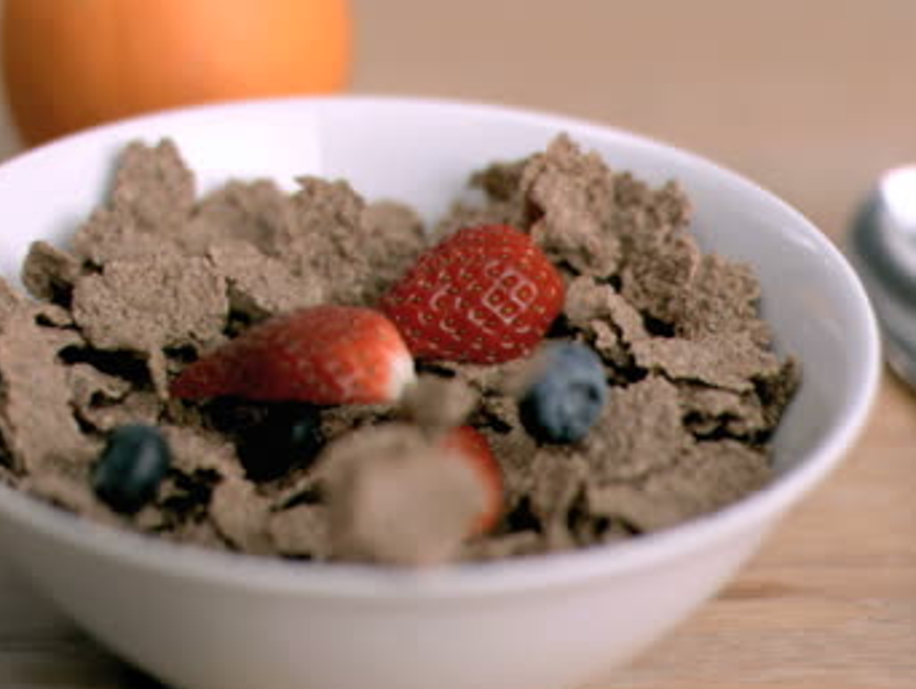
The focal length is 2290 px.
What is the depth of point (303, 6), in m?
0.447
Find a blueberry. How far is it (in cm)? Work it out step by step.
Pixel: (566, 395)
Opposite edges: (545, 441), (585, 347)
Size in pixels = √((585 - 545)² + (441 - 347)²) = 102 px
Actual size ≈ 1.4 cm
Distance from the camera = focal length × actual size / size in pixels = 2290 × 1.4 / 102 = 31.4 cm
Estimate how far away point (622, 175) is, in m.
0.369
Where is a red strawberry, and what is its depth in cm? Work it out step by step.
Pixel: (306, 360)
Opposite edges: (175, 379), (408, 349)
Size in pixels = √((408 - 175)² + (379 - 349)²) = 235 px
Actual size ≈ 3.2 cm
Distance from the camera = focal length × actual size / size in pixels = 2290 × 3.2 / 235 = 31.2 cm
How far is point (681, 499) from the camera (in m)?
0.306
